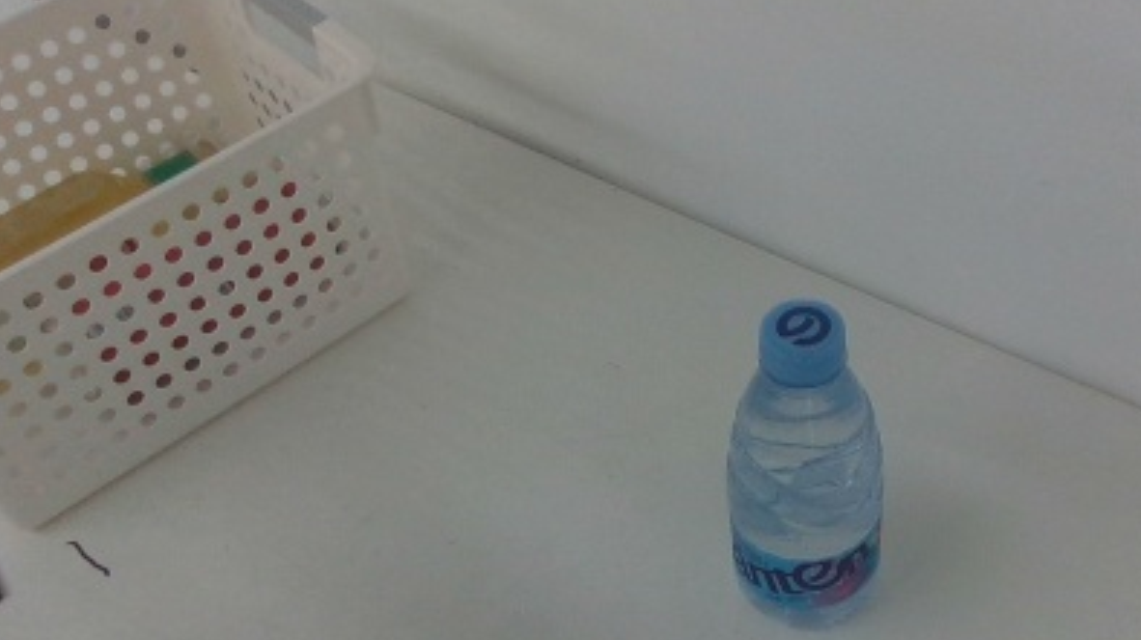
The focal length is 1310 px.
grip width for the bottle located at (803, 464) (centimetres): 6.0
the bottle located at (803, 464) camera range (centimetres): 49.9
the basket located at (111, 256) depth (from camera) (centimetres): 57.0
